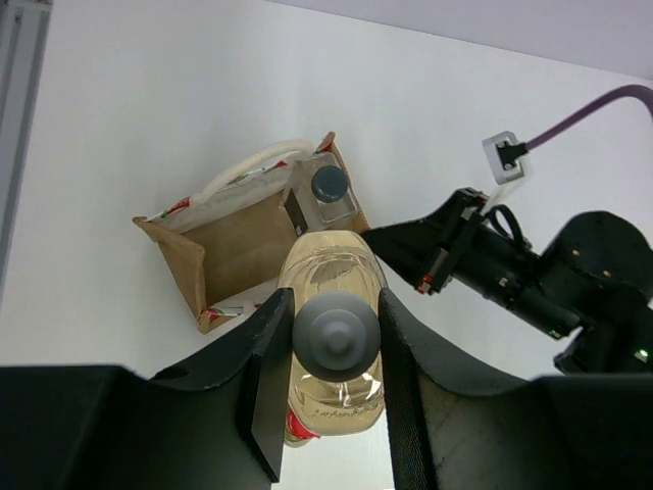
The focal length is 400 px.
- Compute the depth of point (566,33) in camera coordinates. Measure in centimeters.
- approx. 66.1 centimeters
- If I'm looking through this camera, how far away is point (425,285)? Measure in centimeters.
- approx. 36.9 centimeters
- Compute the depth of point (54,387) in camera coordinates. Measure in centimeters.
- approx. 3.4 centimeters
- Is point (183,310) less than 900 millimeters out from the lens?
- yes
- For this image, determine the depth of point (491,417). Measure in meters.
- approx. 0.048 meters
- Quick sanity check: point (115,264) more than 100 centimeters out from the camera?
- no
